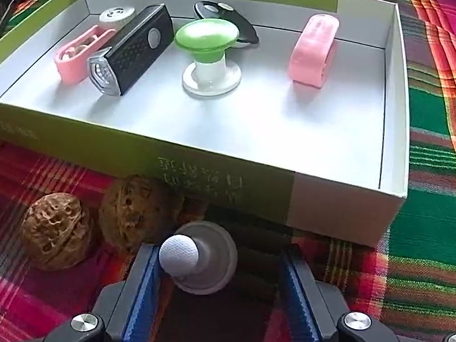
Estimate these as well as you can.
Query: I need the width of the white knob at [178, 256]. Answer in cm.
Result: 1.2
